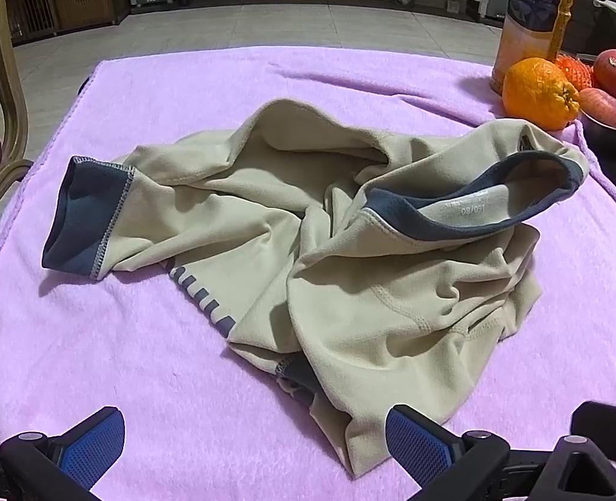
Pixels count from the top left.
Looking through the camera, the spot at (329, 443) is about 0.231 m away.
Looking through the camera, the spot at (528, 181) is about 0.285 m away.
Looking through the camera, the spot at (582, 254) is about 0.354 m away.
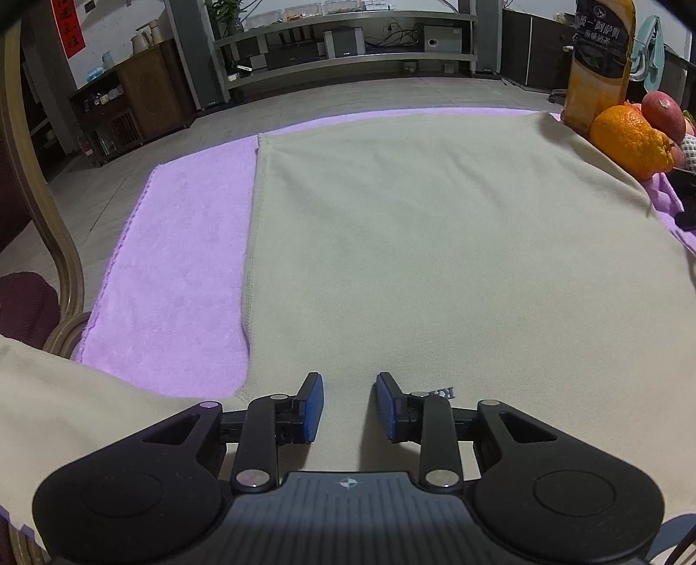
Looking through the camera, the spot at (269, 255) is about 0.226 m away.
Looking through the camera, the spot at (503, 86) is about 1.595 m away.
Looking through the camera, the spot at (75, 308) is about 0.239 m away.
